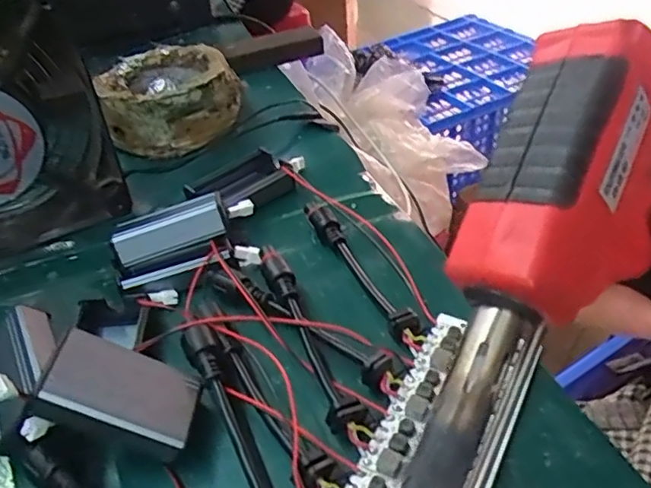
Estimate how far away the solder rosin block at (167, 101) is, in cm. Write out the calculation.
Edge pixels: (93, 85), (242, 85)
True size ≈ 9.6 cm
Size in the image = 242 - 93 = 149 px
Focal length ≈ 610 px
Depth = focal length * true size / size in the image = 610 * 9.6 / 149 = 39.3 cm
